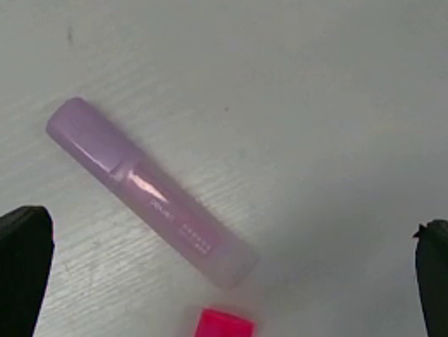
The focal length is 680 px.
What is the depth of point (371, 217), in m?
0.333
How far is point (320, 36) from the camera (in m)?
0.344
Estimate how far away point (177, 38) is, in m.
0.341
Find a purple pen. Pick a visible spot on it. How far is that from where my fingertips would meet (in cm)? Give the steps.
Where the fingertips would meet: pixel (230, 229), depth ≈ 14.9 cm
Purple pen: pixel (79, 129), depth ≈ 31.7 cm
Forward = object depth − fingertip depth = 31.7 − 14.9 = 16.8 cm
Right of the fingertips ≈ -7.7 cm
Down from the fingertips ≈ -2.8 cm
Straight-line distance = √(forward² + right² + down²) = √(16.8² + (-7.7)² + (-2.8)²) = 18.7 cm
